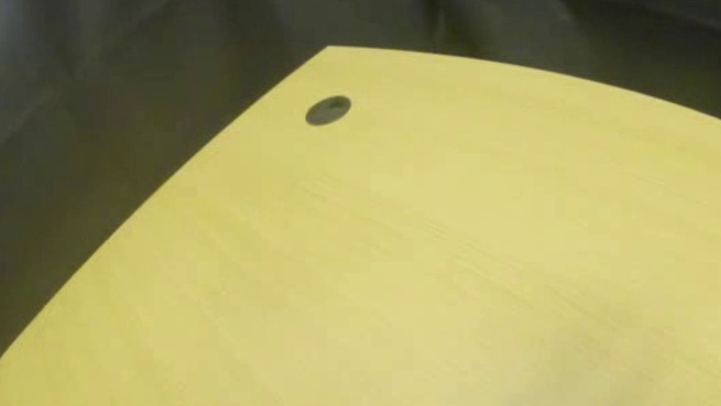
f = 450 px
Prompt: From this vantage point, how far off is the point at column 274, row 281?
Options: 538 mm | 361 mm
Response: 361 mm

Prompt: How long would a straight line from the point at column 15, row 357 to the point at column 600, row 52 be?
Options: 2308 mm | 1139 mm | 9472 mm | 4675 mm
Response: 1139 mm

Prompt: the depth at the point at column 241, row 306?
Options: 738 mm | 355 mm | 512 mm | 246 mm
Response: 355 mm

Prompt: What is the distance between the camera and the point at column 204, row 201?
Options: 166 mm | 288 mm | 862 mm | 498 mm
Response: 498 mm

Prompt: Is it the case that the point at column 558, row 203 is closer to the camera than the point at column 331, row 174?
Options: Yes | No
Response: Yes

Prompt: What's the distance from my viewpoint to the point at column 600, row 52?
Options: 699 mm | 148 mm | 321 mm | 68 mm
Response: 699 mm

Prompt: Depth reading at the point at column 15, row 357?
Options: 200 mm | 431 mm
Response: 431 mm

